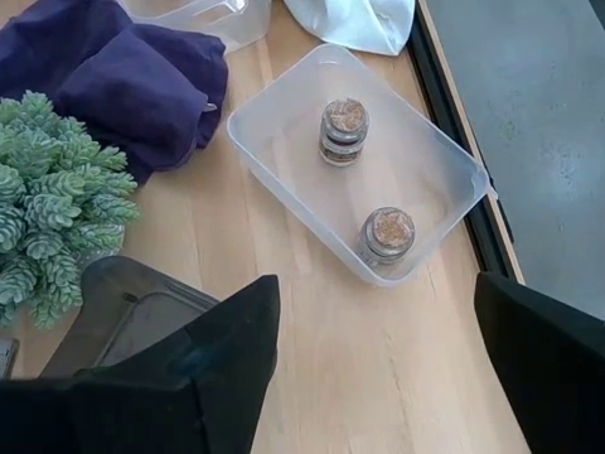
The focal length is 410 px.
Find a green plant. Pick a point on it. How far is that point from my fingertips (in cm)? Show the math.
Where the fingertips would meet: at (374, 297), depth ≈ 10.9 cm
Green plant: at (30, 187), depth ≈ 24.2 cm
Ahead = object depth - fingertip depth = 24.2 - 10.9 = 13.3 cm
Right of the fingertips ≈ -19.2 cm
Down from the fingertips ≈ -4.3 cm
Straight-line distance = sqrt(ahead^2 + right^2 + down^2) = sqrt(13.3^2 + (-19.2)^2 + (-4.3)^2) = 23.7 cm
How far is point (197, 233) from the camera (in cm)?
35.9
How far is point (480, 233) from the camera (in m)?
0.36
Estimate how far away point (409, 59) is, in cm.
43.0
